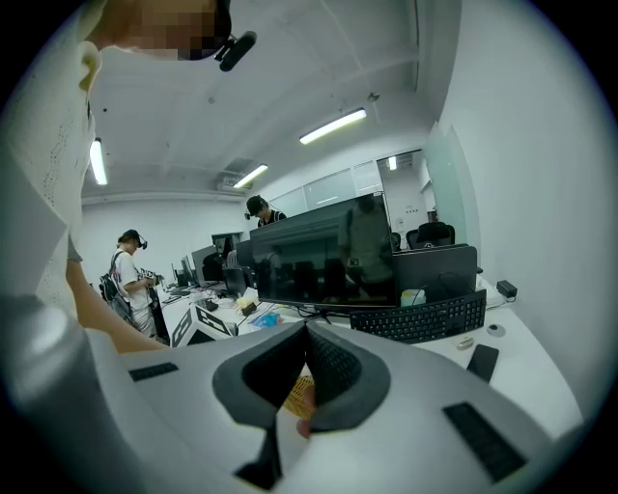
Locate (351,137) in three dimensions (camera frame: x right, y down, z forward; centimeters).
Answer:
(93.1, -236.8, 264.3)

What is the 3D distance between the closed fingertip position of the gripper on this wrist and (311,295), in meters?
0.456

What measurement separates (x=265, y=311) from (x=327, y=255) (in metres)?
0.563

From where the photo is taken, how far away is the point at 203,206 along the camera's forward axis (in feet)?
12.503

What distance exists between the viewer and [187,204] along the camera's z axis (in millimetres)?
3424

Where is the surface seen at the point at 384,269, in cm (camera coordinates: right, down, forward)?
(22.8, 6.8, 40.6)

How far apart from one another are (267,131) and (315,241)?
3426 mm

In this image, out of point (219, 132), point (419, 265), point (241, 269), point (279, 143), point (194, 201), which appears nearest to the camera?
point (419, 265)

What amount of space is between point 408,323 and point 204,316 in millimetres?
487

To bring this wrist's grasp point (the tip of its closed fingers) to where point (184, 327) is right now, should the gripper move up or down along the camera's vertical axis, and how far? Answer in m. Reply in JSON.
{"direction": "down", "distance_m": 0.046}

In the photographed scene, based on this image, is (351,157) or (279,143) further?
(279,143)

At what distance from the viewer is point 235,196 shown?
14.192ft

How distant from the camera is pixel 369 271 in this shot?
0.430 metres

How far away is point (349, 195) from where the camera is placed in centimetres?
297.6

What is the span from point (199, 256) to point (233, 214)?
157.05 inches

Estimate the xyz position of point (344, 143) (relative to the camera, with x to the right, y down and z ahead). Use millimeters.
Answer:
(776, -2276, 2750)

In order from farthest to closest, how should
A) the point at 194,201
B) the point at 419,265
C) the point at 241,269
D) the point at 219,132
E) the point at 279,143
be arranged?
the point at 194,201, the point at 279,143, the point at 219,132, the point at 241,269, the point at 419,265

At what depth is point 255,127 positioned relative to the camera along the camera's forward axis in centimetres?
245.4

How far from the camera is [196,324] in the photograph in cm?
12.9

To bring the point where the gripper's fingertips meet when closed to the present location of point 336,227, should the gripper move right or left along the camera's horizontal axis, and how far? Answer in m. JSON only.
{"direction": "right", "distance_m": 0.100}

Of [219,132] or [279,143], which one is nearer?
[219,132]

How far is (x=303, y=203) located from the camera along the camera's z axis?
353.7 centimetres

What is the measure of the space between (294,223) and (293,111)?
3.092m

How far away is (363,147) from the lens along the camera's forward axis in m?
2.590

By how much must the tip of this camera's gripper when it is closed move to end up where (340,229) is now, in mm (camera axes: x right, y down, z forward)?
(112, -113, 367)

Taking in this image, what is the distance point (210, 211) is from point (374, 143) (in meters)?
4.781

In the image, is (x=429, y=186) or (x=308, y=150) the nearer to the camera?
(x=429, y=186)
